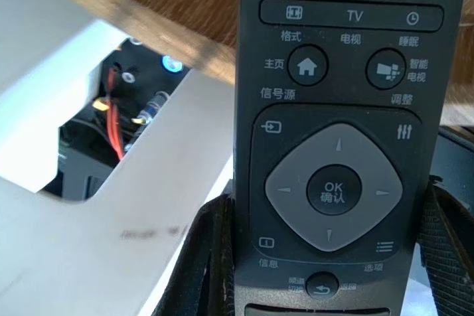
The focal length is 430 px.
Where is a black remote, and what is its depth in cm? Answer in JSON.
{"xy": [350, 14], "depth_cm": 9.0}
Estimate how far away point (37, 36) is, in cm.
20.6
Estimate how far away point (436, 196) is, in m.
0.103
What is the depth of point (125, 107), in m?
0.378
